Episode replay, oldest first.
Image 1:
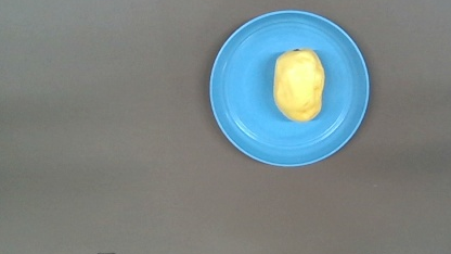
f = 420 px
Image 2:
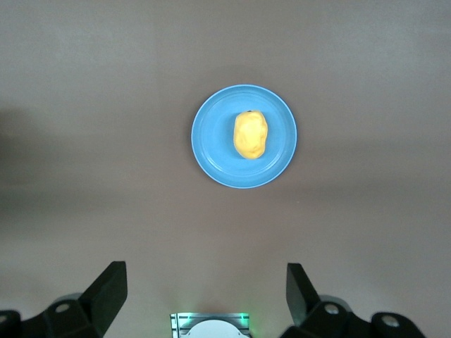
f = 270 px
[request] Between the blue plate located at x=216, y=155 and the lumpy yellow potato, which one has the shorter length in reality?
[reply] the lumpy yellow potato
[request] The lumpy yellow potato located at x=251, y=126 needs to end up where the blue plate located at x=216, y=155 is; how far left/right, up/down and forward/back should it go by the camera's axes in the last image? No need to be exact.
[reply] left by 62 mm, then down by 46 mm, then forward by 62 mm
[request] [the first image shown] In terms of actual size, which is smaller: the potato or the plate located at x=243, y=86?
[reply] the potato
